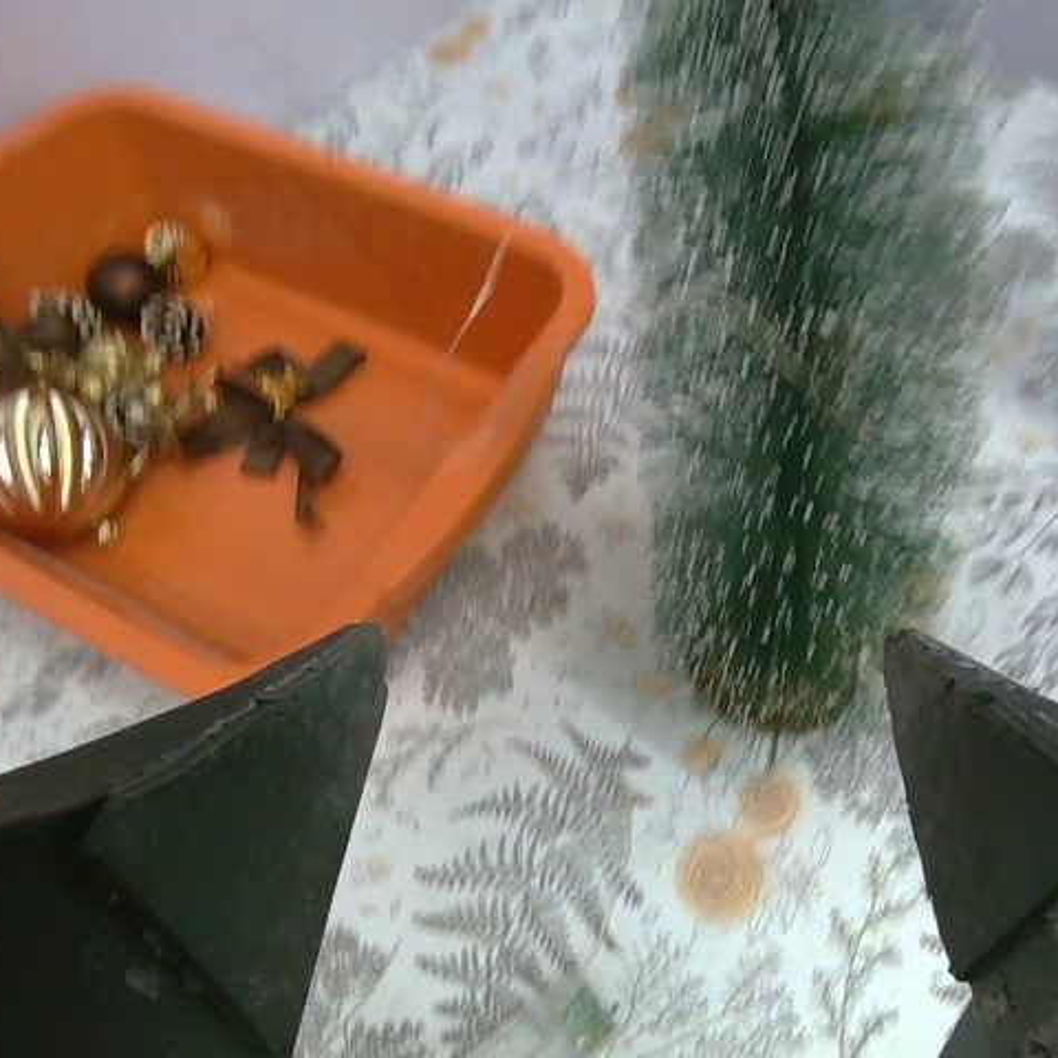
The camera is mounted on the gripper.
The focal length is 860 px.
Suppose a toy car drives from the dark ball @ [120, 285] straight to the photo's left side. Does it have to cross the middle of the photo?
=> no
Drag the dark ball @ [120, 285] horizontally toward the nearest side edge of the frame. Which of its sides is at the front, right or left?
=> left
Measuring sideways from the gold striped ball @ [47, 474], which edge of the frame, left or right, could a ruler reach in the shortest distance?
=> left
If you stood where the camera is, facing the same way, which way, left or right, would you turn your head to look straight at the orange tray @ [331, 247]?
=> left
Would rotating the camera to the left push the gold striped ball @ [47, 474] further from the centre of view?
=> no
